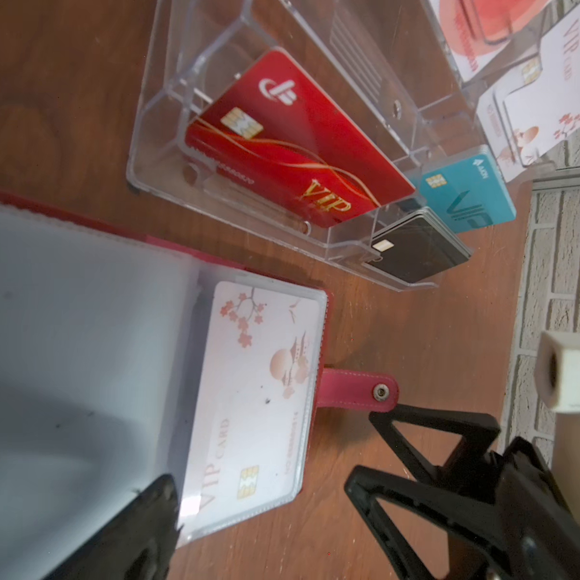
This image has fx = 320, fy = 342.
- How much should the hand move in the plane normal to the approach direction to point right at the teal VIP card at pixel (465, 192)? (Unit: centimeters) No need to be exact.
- 7 cm right, 6 cm up
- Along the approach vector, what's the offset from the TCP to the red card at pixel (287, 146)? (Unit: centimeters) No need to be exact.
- 6 cm
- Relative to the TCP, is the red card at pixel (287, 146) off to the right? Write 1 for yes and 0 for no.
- 0
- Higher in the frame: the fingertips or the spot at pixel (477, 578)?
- the fingertips
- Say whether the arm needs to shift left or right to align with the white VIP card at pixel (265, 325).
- left
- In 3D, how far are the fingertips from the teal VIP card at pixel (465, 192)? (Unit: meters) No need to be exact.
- 0.16 m
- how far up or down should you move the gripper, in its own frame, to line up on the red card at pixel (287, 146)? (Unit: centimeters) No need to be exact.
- 8 cm up
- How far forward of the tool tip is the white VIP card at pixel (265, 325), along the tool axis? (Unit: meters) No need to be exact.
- 0.05 m
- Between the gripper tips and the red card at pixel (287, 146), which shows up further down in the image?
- the gripper tips
